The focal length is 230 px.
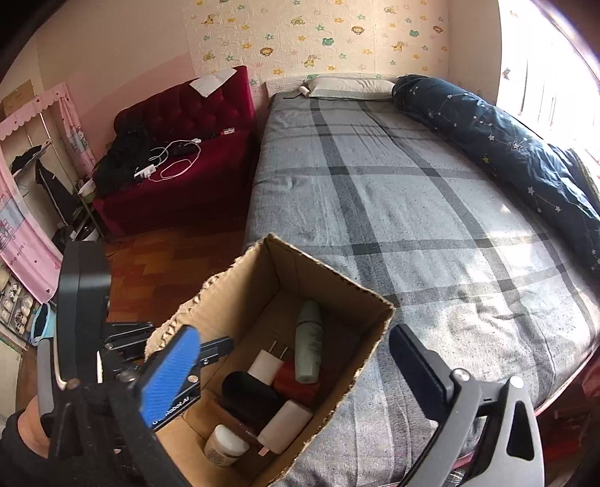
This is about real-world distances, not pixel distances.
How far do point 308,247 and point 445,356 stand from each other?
0.302m

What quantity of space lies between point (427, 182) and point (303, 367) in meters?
0.607

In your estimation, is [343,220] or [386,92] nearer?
[343,220]

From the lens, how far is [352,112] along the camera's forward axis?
40.02 inches

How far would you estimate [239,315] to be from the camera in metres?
0.209

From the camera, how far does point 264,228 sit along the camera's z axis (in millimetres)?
479

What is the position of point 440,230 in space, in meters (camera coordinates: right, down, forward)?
(0.316, -0.065, 0.431)

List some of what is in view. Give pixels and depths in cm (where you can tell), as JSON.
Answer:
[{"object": "rolled dark quilt", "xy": [506, 142]}, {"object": "white plug", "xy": [264, 365], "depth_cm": 20.5}, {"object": "black case", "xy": [249, 397], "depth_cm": 18.5}, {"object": "cardboard box", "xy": [300, 285], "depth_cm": 22.0}, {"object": "small jar", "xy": [224, 446]}, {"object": "bed", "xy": [431, 225], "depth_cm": 44.3}]

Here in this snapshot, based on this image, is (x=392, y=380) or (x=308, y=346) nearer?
(x=308, y=346)

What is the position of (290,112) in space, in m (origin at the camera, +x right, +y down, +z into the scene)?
(-0.032, -0.776, 1.034)

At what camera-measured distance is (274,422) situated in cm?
16.4

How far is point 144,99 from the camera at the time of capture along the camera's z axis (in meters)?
1.285

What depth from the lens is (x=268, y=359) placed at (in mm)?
209

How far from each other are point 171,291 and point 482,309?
1.282 m

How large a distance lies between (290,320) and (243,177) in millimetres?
1156

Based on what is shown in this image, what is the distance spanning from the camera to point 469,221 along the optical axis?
439 mm

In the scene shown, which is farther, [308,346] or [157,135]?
[157,135]

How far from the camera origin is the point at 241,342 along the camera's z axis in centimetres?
23.4
